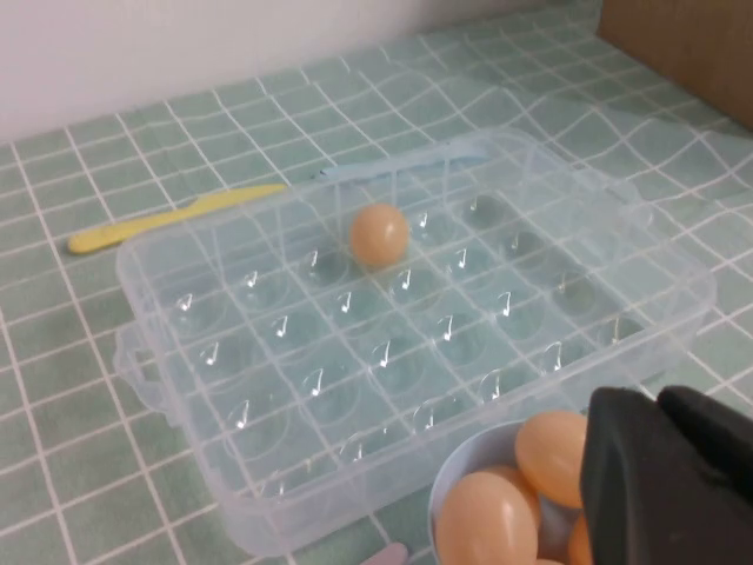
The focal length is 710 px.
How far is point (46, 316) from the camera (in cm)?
49.2
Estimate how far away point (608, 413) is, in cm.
10.6
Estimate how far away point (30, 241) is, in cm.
54.9
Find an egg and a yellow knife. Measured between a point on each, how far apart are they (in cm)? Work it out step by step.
Egg: at (550, 441), depth ~ 33.6 cm
Yellow knife: at (98, 238), depth ~ 54.3 cm
Difference in the image plane ~ 31.2 cm
Depth difference = 54.3 - 33.6 = 20.7 cm
Distance = sqrt(difference in the image plane**2 + depth difference**2) = sqrt(31.2**2 + 20.7**2) = 37.4 cm
